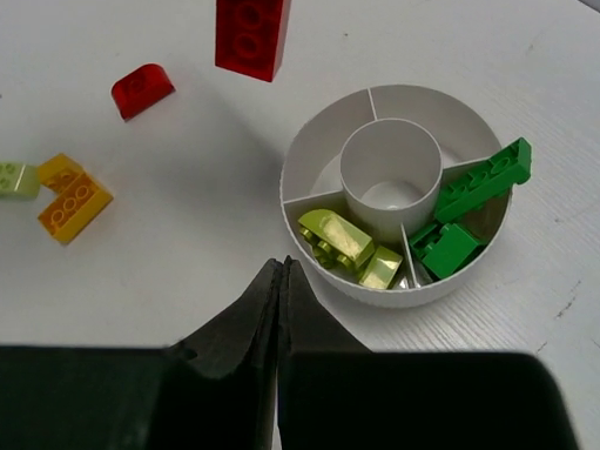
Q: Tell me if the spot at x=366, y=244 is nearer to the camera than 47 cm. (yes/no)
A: Yes.
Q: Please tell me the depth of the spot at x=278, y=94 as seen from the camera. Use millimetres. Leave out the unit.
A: 454
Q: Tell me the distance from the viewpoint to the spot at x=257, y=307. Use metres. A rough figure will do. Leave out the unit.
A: 0.10
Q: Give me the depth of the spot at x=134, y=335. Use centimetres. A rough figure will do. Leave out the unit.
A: 40
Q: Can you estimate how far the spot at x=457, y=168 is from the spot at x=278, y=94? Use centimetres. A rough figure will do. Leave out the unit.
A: 22
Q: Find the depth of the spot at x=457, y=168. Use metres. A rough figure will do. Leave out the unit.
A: 0.29
